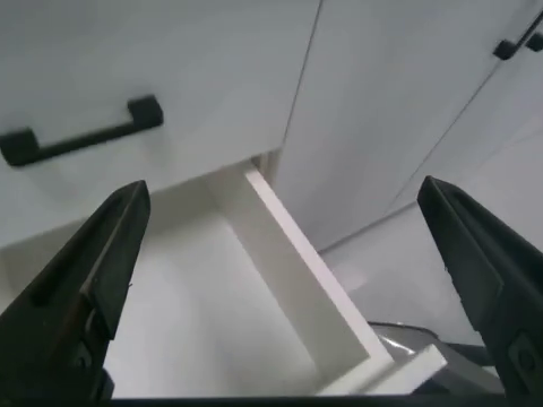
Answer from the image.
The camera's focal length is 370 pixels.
Of the drawer seen at [191, 305] and the point at [356, 26], which lies nearer to the camera? Answer: The point at [356, 26].
What's the depth to the point at [406, 29]? Answer: 0.379 metres.
What is the true 3D distance from the drawer seen at [191, 305] to the point at [342, 103]? Answer: 0.307 metres.
For my depth test, please say which of the point at [529, 130] and the point at [401, 254] is the farther object. Answer: The point at [529, 130].
How far does the camera sit from the point at [250, 185]? Answer: 0.427 metres.
Give the depth of the point at [342, 103] relative to the camera. Answer: 0.419 metres.
